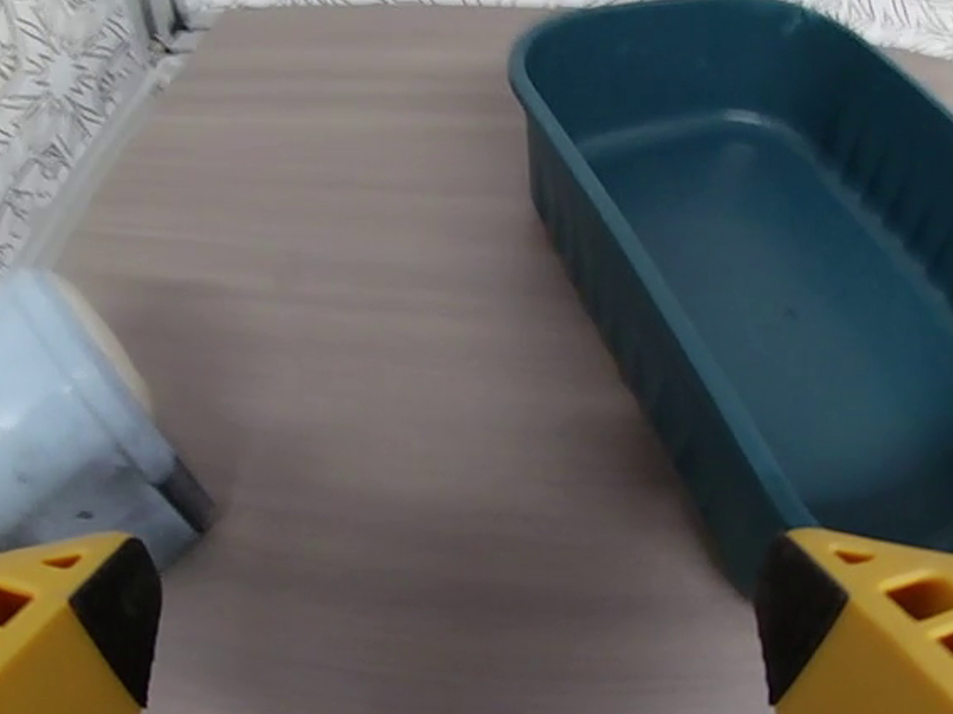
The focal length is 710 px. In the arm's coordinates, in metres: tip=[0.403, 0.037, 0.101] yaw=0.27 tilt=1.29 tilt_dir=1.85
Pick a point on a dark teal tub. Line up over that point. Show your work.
Dark teal tub: at (824, 288)
Going straight down, the gripper lands at: (448, 702)
Offset right in the image ≈ 0.145 m
Offset up in the image ≈ 0.132 m
Image right, in the arm's axes = (cos(yaw), sin(yaw)) = (cos(0.27), sin(0.27)) = (0.964, 0.267)
Image up, in the arm's axes = (-sin(yaw), cos(yaw)) = (-0.267, 0.964)
Move = offset right * image right + offset up * image up = 0.145 * (0.964, 0.267) + 0.132 * (-0.267, 0.964) = (0.105, 0.166) m
Goal = tip + move = (0.403, 0.037) + (0.105, 0.166) = (0.508, 0.203) m
Length of the move = sqrt(0.105^2 + 0.166^2) = 0.196 m
Lined up already (within 0.02 m)? 0.196 >= 0.02, so no
